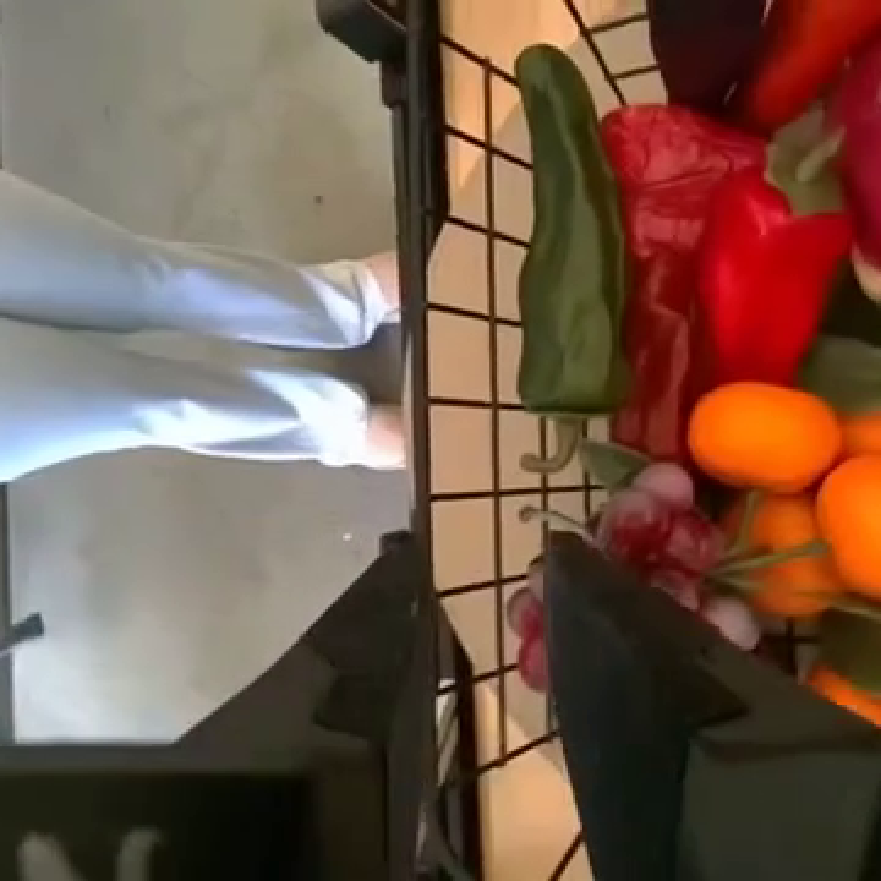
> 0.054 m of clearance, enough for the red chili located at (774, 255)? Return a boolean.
True
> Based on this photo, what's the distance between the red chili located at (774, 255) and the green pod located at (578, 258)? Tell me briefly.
0.056 m
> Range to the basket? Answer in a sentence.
It's roughly 0.348 m from the lens.
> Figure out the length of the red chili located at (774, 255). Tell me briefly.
Best guess, 0.058 m.
